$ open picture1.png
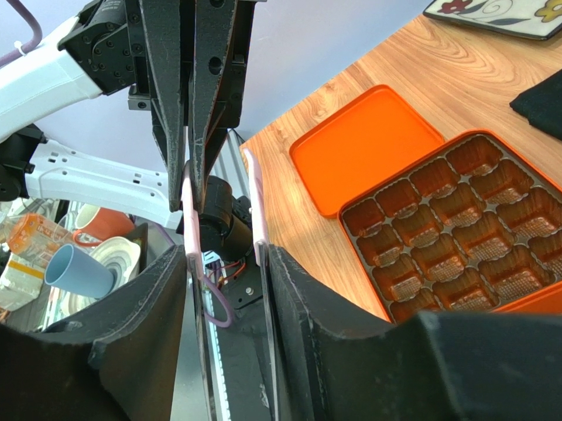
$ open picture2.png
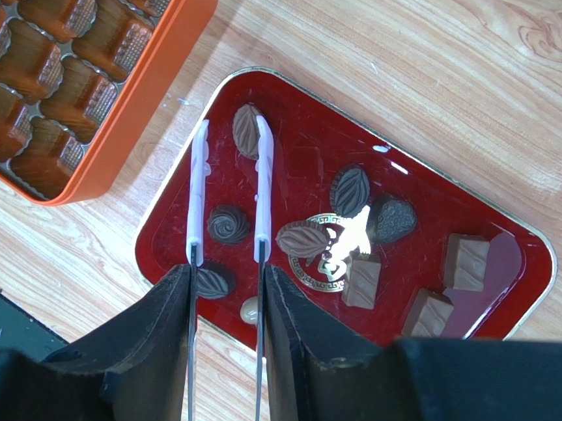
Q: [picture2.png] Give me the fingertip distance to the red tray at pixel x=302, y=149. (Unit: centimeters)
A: 15.9
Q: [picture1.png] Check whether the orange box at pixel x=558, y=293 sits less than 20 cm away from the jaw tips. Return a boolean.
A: false
